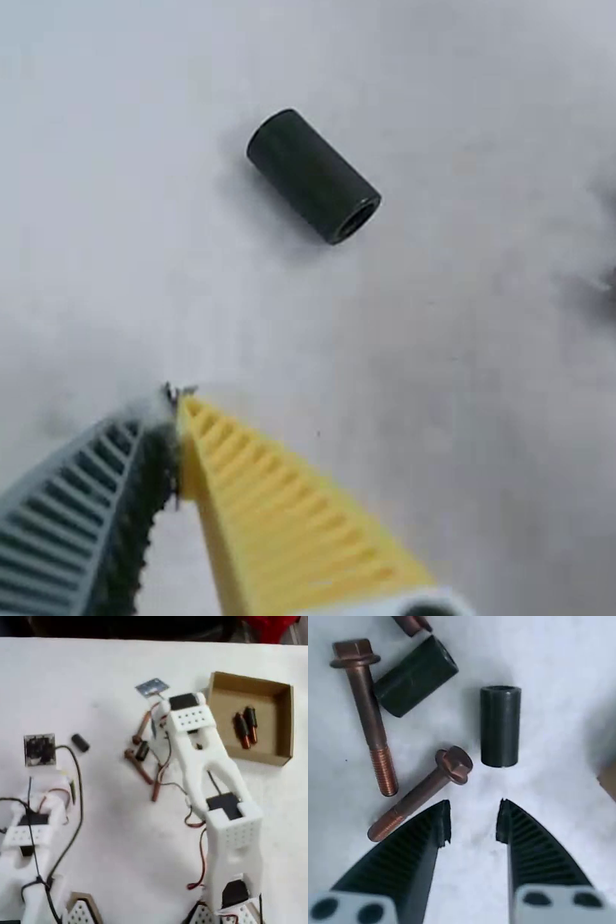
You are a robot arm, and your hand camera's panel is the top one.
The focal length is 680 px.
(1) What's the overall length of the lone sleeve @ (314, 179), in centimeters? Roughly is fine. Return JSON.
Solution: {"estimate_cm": 4}
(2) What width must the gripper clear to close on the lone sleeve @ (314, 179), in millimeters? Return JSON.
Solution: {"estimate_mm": 18}
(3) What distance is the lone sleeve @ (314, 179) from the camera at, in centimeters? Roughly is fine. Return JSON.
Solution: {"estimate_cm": 18}
